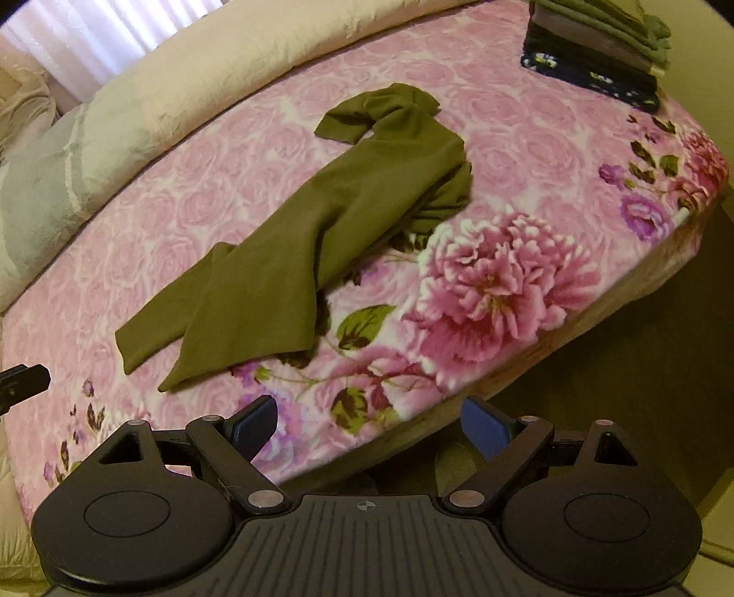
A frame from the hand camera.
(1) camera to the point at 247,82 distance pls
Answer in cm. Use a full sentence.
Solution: The camera sees the point at 247,82 at a depth of 59.3 cm.
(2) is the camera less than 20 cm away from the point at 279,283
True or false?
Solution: false
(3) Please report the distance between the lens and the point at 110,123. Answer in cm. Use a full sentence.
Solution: The distance between the lens and the point at 110,123 is 59.5 cm.
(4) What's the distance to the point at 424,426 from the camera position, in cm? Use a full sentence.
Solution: Measured from the camera, the point at 424,426 is 39.4 cm away.
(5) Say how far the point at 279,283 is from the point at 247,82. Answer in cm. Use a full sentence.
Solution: Between the point at 279,283 and the point at 247,82, the distance is 52.9 cm.
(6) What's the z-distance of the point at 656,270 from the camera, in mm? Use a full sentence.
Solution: The distance between the lens and the point at 656,270 is 433 mm.
